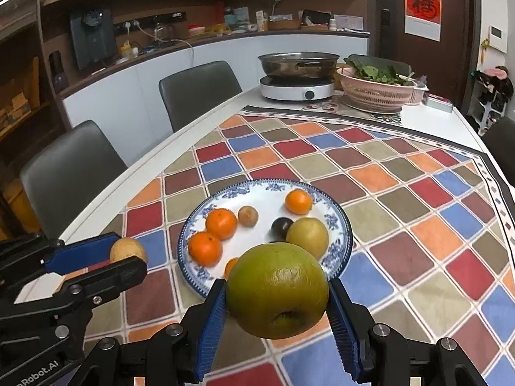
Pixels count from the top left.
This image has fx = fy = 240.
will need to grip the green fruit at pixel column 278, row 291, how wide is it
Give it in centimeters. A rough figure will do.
It's about 5 centimeters across.
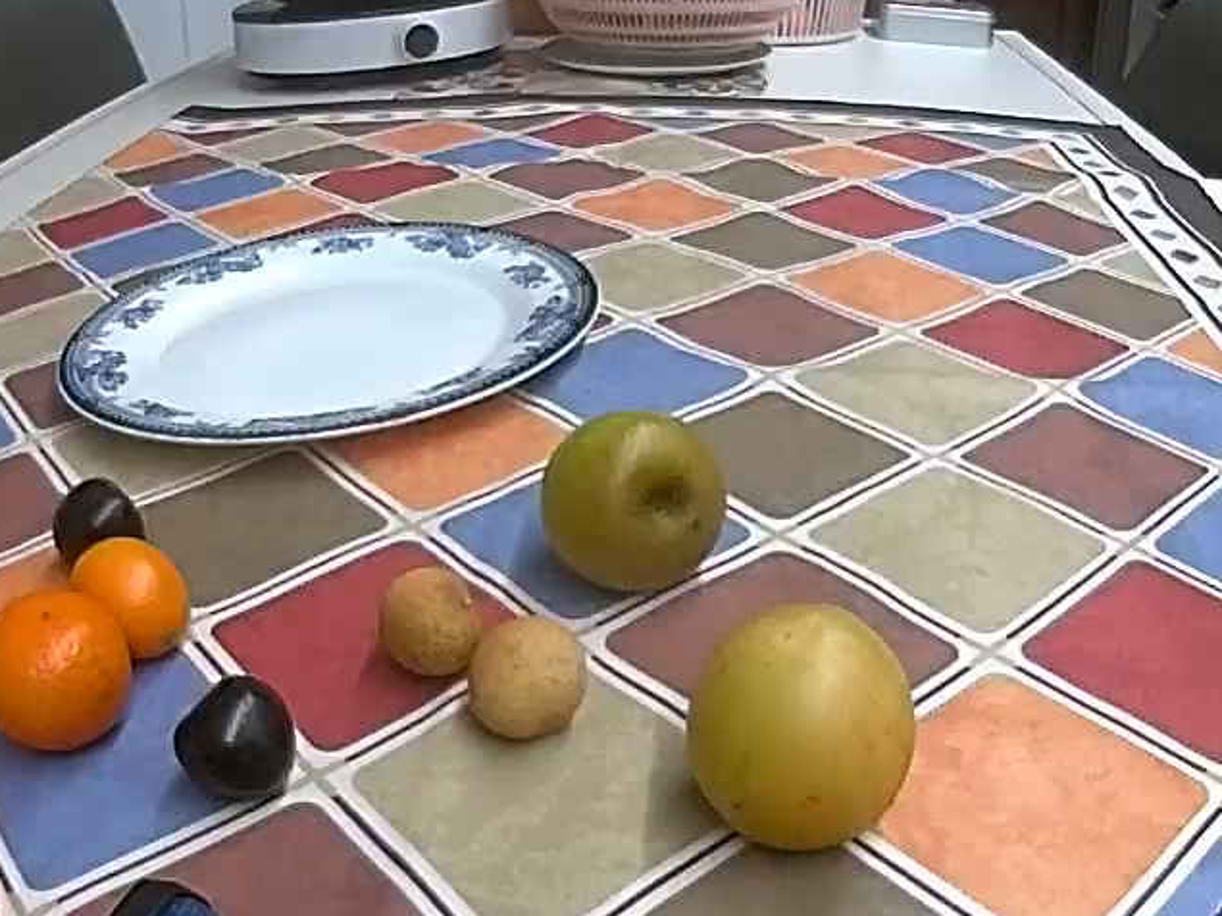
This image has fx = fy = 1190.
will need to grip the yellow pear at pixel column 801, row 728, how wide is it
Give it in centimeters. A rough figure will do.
It's about 5 centimeters across.
